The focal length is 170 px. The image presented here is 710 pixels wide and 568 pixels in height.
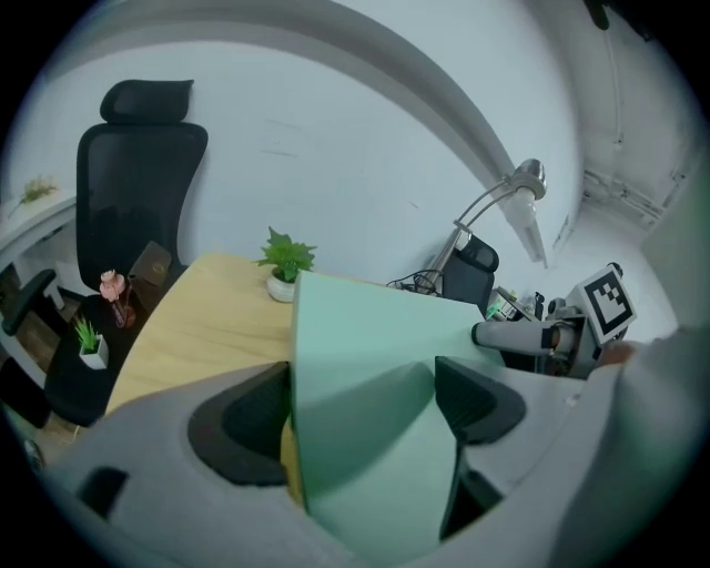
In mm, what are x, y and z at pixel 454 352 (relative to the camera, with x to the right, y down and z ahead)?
(84, 62, 128)

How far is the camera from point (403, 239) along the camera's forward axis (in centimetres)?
83.6

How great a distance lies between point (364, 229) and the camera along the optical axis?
0.734 metres

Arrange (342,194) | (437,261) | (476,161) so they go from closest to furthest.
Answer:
(437,261) < (342,194) < (476,161)

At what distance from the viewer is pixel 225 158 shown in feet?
1.301

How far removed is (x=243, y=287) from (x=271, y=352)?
0.130 m

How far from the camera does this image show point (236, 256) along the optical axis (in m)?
0.304

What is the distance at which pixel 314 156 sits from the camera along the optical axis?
503mm

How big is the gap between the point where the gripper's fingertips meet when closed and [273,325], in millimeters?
164

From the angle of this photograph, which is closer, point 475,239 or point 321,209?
point 321,209

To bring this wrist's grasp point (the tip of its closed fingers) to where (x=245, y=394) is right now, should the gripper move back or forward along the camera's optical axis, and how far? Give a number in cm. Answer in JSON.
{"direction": "back", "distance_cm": 6.5}

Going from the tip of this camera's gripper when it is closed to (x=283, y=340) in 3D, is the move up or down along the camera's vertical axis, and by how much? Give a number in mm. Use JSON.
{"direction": "down", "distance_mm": 24}

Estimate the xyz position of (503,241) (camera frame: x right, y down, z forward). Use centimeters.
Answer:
(125.0, -34.7, 116.3)

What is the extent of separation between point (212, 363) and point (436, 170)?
3.161 feet

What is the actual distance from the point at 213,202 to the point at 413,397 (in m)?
0.758

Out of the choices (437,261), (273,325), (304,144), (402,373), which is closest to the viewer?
(402,373)

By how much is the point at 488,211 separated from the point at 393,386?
1312 millimetres

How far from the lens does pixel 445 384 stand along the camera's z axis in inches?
2.88

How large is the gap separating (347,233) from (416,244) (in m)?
0.404

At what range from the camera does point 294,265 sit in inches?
9.27

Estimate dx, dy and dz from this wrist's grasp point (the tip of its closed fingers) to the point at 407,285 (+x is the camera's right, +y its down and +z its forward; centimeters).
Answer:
(12.7, -4.2, 33.6)

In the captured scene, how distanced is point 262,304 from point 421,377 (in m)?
0.238

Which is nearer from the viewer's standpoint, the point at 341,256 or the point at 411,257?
the point at 341,256

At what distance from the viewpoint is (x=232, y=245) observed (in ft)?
1.878

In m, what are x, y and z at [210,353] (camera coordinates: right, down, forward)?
(-0.162, 0.079, 0.139)

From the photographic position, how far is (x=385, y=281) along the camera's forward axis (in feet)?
3.166

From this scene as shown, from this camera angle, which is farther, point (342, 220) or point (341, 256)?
point (341, 256)
